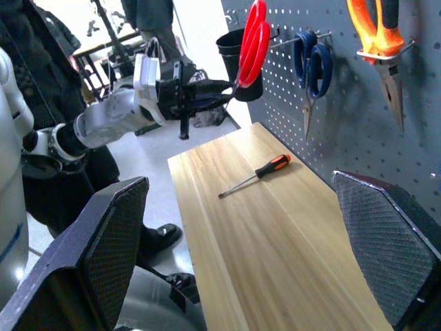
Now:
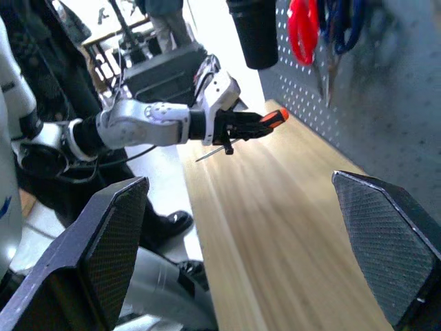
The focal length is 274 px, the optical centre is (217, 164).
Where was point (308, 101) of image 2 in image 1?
[290, 128]
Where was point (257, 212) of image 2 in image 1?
[243, 231]
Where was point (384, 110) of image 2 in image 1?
[352, 145]
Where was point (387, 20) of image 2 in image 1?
[351, 75]
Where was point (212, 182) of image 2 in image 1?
[202, 202]
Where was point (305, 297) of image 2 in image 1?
[285, 310]
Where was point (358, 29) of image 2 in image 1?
[328, 82]
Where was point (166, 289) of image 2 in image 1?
[159, 305]
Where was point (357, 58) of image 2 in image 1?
[330, 101]
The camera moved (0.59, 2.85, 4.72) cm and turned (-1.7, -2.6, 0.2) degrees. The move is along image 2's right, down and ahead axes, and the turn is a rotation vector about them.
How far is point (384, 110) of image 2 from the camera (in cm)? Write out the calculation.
Match in image 1: (352, 145)
Lens distortion: small
Without the rotation = (352, 145) rotated by (1.7, 2.6, -0.2) degrees = (368, 136)
Disparity in y = 136 − 110 = 26 px
Pixels from centre = 136 − 164 = -28 px
Depth = (focal length × move down − pixels from centre × move ahead) ÷ disparity = (274 × 2.85 − (-28) × 4.72) ÷ 26 = (780.9 − (-132.16)) ÷ 26 = 913.06 ÷ 26 = 35.1 cm
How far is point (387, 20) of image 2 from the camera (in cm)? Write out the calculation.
Match in image 1: (351, 75)
Lens distortion: small
Without the rotation = (351, 75) rotated by (1.7, 2.6, -0.2) degrees = (368, 63)
Disparity in y = 63 − 20 = 43 px
Pixels from centre = 63 − 164 = -101 px
Depth = (focal length × move down − pixels from centre × move ahead) ÷ disparity = (274 × 2.85 − (-101) × 4.72) ÷ 43 = (780.9 − (-476.72)) ÷ 43 = 1257.62 ÷ 43 = 29.2 cm
